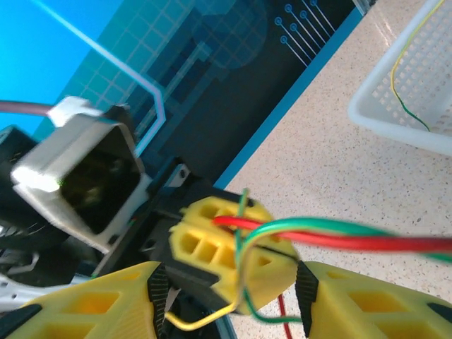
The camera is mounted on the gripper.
**The basket at (x=422, y=75), left or right of the fingertips, and how much?
A) 9.9 in right
B) 9.9 in left**
A

**Tell me the along-axis distance from the gripper's tips to the basket at (x=422, y=75).
A) 12.1 in
B) 17.5 in**
A

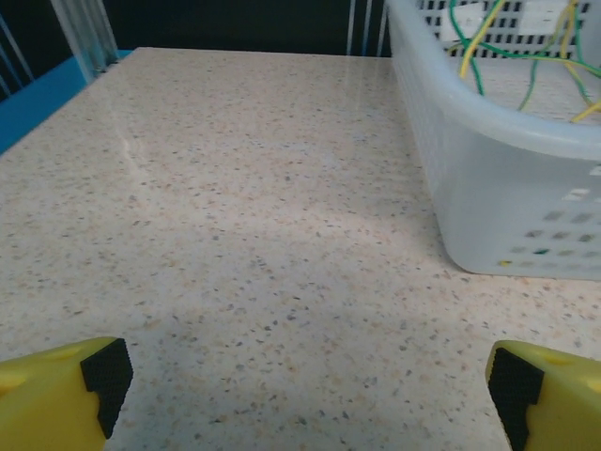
**The basket at (x=514, y=176), left or right of the fingertips, and how much?
A) 2.7 in right
B) 2.7 in left**
A

**Tell me the along-axis distance from the gripper's tips to the white tag at (x=468, y=14).
A) 13.6 in
B) 8.6 in
C) 21.6 in
D) 34.3 in**
A

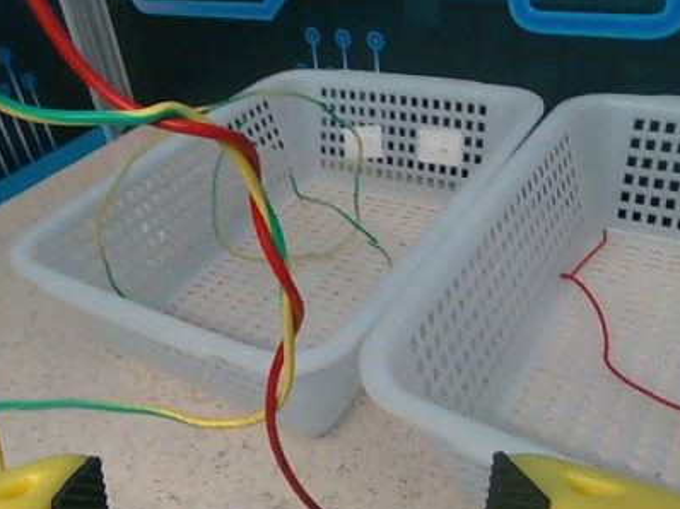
**The basket at (x=199, y=310), left or right of the fingertips, and how much?
A) 2.8 in right
B) 2.8 in left**
B

**Tell me the along-axis distance from the gripper's tips to the basket at (x=199, y=310).
A) 14.8 in
B) 30.8 in**
A

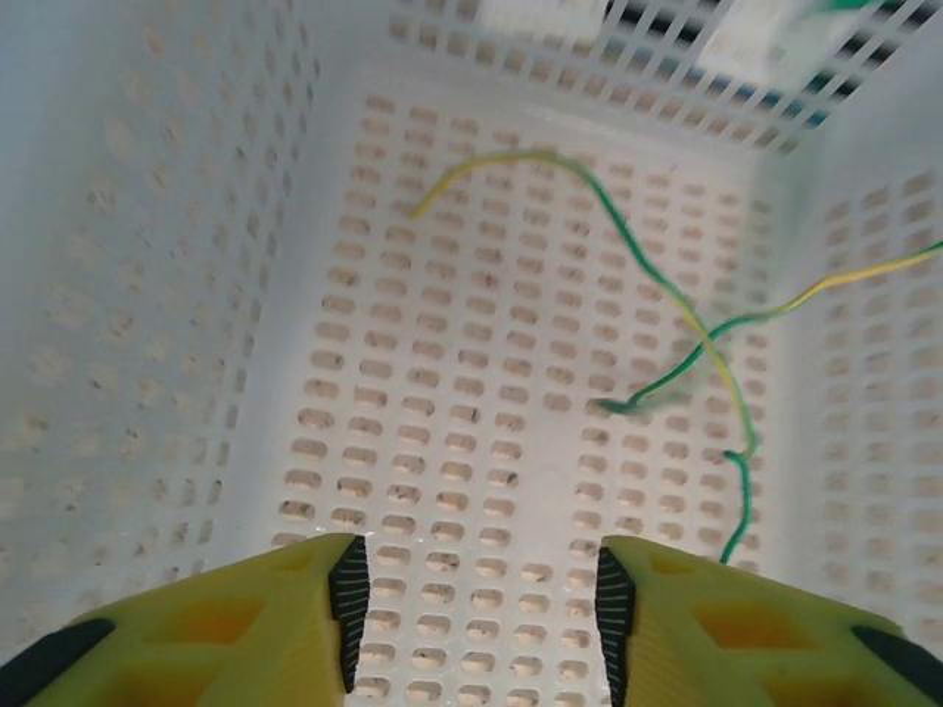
**The white tag at (x=575, y=21), left or right of the fingertips, and how much?
A) 1.2 in left
B) 1.2 in right**
B

**Tell me the along-axis distance from the gripper's tips to the white tag at (x=575, y=21).
A) 5.9 in
B) 20.6 in
C) 13.6 in
D) 9.0 in**
A

